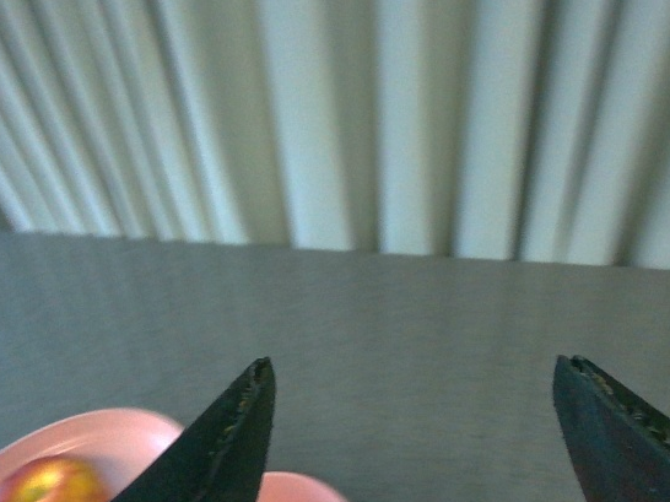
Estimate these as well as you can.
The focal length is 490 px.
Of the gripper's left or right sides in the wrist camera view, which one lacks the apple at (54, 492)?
right
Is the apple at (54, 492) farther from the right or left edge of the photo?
right
